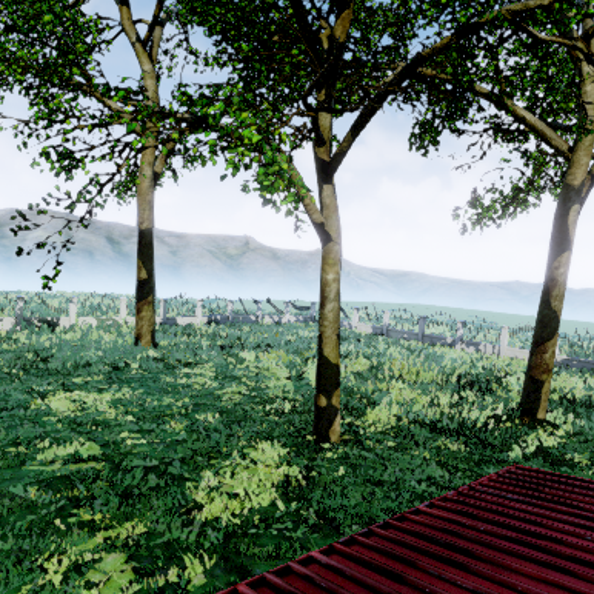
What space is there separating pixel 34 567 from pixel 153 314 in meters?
20.0

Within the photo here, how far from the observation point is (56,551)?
823 centimetres

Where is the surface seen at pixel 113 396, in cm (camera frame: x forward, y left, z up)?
(1777, 662, -353)

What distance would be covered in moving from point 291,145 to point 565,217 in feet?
39.9

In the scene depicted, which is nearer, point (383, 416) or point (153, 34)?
point (383, 416)

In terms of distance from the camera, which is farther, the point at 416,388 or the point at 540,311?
the point at 416,388

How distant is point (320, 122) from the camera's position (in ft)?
48.4

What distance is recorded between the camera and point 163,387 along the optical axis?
19.6 m

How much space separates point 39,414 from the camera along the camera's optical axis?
1512cm

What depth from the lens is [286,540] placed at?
916cm

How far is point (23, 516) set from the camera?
9272mm

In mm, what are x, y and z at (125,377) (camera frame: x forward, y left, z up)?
(20687, 7209, -3347)

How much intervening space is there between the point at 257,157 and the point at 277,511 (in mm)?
7426

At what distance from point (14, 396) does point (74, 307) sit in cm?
1687

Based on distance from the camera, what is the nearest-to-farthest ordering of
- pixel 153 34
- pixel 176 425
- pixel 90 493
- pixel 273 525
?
pixel 273 525 < pixel 90 493 < pixel 176 425 < pixel 153 34

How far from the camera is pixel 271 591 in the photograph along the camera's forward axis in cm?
263

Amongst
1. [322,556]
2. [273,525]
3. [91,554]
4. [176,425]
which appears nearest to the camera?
[322,556]

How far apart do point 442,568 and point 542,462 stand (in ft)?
42.6

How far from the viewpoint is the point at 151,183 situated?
85.6 feet

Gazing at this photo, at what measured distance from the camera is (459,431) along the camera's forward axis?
15523 mm

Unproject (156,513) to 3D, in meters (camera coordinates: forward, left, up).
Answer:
(9.62, 2.71, -4.13)

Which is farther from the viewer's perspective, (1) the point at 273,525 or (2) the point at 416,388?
(2) the point at 416,388

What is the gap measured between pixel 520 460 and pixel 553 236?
8027 mm
